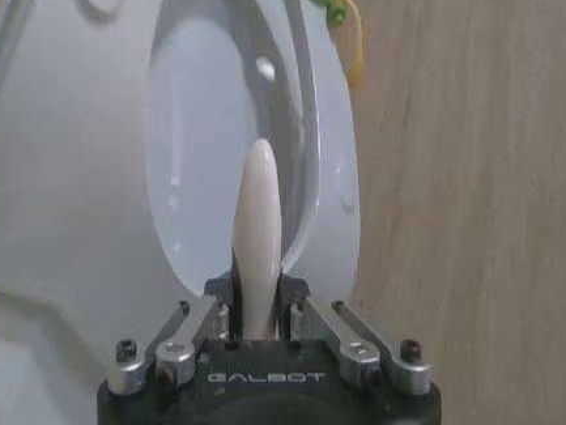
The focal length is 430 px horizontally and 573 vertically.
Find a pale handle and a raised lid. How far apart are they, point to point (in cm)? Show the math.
Pale handle: at (258, 232), depth ≈ 19.5 cm
Raised lid: at (67, 154), depth ≈ 27.6 cm
Offset in the image plane ≈ 12.3 cm
Depth offset = 27.6 - 19.5 = 8.1 cm
Straight-line distance = √(offset in the image plane² + depth offset²) = √(12.3² + 8.1²) = 14.7 cm
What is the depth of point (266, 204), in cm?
19.7
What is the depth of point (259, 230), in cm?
19.5
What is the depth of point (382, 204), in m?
0.828
